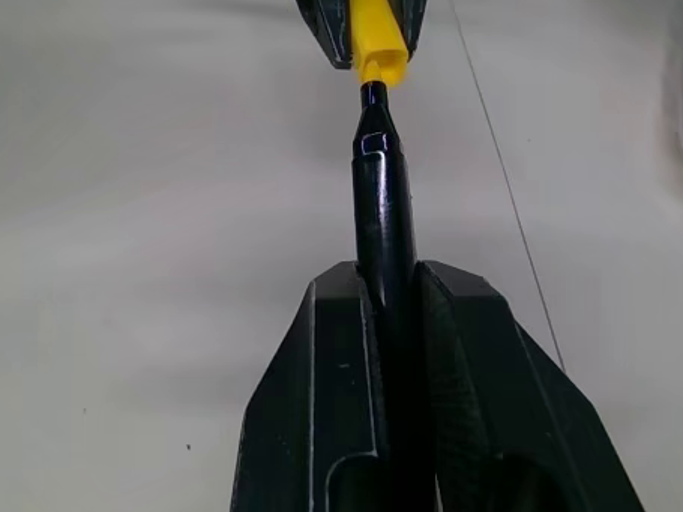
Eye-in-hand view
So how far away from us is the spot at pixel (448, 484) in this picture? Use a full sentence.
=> The spot at pixel (448, 484) lies at roughly 6.9 cm from the camera.
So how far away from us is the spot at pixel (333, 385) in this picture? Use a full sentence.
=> The spot at pixel (333, 385) lies at roughly 6.5 cm from the camera.
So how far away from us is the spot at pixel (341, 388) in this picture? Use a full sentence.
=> The spot at pixel (341, 388) lies at roughly 6.4 cm from the camera.
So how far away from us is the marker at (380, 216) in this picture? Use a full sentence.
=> The marker at (380, 216) lies at roughly 9.7 cm from the camera.
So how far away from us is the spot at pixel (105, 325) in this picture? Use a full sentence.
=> The spot at pixel (105, 325) lies at roughly 20.3 cm from the camera.
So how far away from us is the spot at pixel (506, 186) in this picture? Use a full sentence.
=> The spot at pixel (506, 186) lies at roughly 31.7 cm from the camera.
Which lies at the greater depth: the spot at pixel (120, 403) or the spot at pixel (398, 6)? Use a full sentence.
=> Of the spot at pixel (120, 403) and the spot at pixel (398, 6), the more distant from the viewpoint is the spot at pixel (120, 403).
